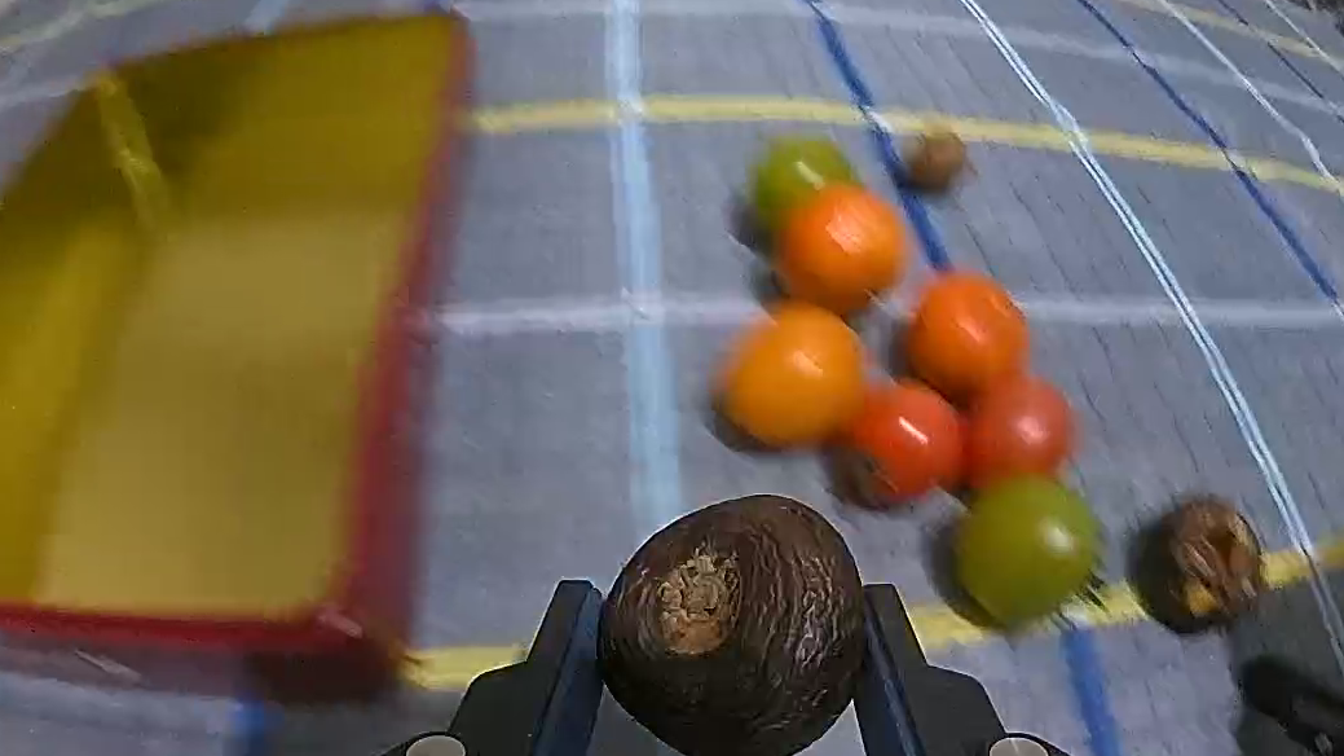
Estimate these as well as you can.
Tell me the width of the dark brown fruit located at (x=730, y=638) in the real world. About 1.5 in.
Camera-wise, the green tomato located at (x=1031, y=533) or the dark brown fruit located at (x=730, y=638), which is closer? The dark brown fruit.
